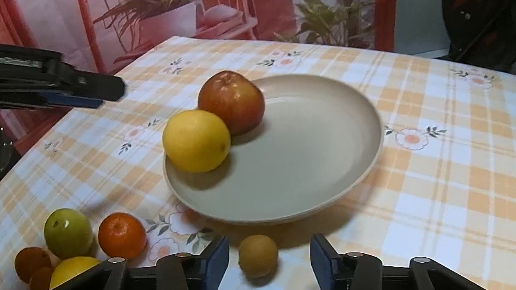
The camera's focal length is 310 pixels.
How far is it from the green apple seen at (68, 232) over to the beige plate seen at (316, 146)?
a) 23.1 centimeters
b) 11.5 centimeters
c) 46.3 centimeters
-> a
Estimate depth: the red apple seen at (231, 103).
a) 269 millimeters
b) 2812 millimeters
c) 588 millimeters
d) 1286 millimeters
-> a
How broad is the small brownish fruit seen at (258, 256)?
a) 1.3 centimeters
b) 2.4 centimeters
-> b
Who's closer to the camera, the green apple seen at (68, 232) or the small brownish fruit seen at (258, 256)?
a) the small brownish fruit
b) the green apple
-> a
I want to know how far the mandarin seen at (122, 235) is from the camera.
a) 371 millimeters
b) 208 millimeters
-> b
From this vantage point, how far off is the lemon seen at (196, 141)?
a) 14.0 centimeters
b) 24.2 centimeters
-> b
